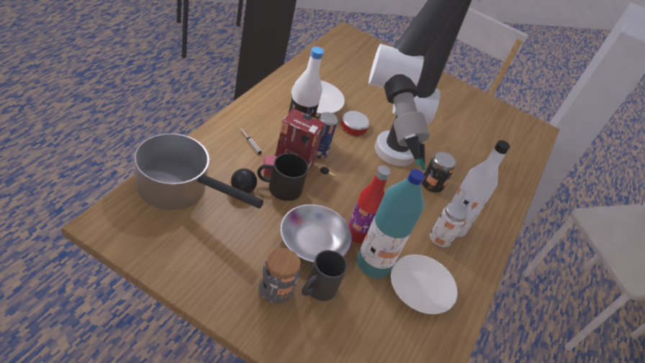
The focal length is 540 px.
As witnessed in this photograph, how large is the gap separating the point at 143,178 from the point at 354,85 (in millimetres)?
841

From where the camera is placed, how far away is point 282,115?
1.625m

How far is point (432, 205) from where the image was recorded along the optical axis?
149.8 cm

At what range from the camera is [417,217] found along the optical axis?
1.146m

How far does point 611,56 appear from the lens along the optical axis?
2.186 m

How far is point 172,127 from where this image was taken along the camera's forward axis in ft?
9.087

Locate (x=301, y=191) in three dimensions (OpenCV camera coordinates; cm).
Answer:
(-5.4, 2.7, 141.7)

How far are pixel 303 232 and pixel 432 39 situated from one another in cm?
54.9

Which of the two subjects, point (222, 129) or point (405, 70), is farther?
point (222, 129)

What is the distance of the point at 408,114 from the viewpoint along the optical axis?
1201mm

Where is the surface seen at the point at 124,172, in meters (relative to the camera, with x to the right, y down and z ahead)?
(-0.912, -0.042, 2.494)

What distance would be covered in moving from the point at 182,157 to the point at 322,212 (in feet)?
1.271

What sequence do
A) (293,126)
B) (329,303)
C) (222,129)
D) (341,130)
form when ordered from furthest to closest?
(341,130), (222,129), (293,126), (329,303)

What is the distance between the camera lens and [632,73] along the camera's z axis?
218.3 centimetres

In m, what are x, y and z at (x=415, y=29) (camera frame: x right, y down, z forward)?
(0.213, -0.349, 1.246)

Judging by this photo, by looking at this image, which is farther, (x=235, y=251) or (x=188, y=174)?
(x=188, y=174)

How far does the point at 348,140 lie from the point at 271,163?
29.5 cm

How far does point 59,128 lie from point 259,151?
1.570m

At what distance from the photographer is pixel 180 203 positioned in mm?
1281

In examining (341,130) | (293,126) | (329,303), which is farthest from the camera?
(341,130)

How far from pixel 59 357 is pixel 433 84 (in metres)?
1.541

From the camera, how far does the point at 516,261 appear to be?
2644 millimetres
